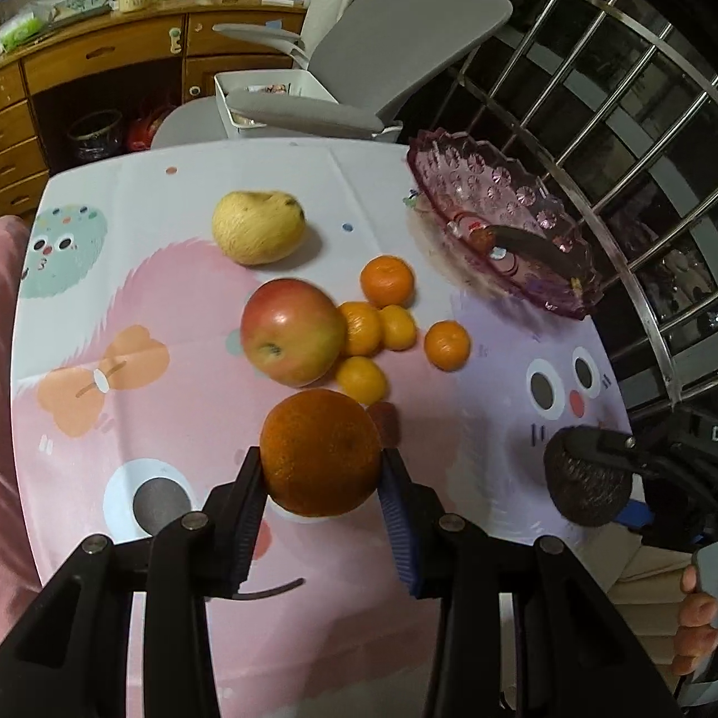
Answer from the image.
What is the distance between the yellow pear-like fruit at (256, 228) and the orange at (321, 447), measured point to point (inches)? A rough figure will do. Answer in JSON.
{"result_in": 7}
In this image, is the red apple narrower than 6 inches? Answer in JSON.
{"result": true}
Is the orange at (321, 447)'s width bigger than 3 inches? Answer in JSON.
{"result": false}
